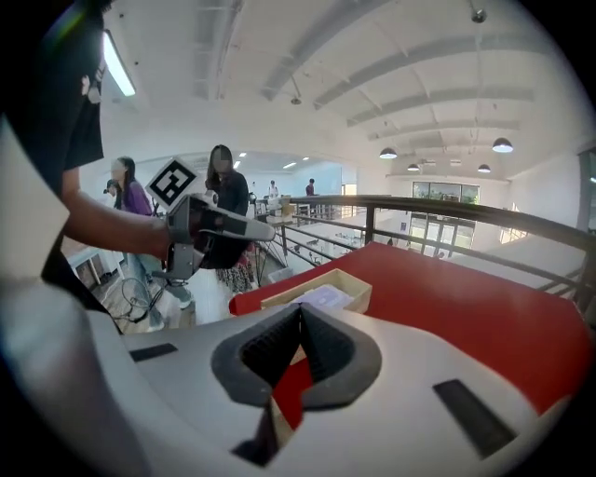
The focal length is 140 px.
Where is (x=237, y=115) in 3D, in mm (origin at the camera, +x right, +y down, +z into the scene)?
(-1489, -2865, 2653)

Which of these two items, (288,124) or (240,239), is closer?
(240,239)

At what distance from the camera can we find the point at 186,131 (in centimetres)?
223.9

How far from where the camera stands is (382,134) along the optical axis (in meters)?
4.35

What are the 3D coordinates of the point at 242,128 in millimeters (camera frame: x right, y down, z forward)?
(-1390, -2596, 2829)

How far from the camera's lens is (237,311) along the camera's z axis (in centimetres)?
35.6

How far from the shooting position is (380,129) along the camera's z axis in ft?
13.62

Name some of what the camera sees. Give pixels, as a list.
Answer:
- container (359, 291)

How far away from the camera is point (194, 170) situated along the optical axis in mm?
148

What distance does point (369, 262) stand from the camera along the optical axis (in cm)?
59.0

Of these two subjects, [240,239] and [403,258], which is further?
[403,258]

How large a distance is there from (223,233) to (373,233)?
3.269 feet

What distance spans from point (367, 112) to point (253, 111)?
351.7 centimetres

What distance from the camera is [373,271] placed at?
513 mm

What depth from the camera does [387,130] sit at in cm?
414.6

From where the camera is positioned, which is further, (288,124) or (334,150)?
(334,150)

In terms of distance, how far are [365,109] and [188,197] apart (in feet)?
17.91

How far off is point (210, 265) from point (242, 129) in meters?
3.91
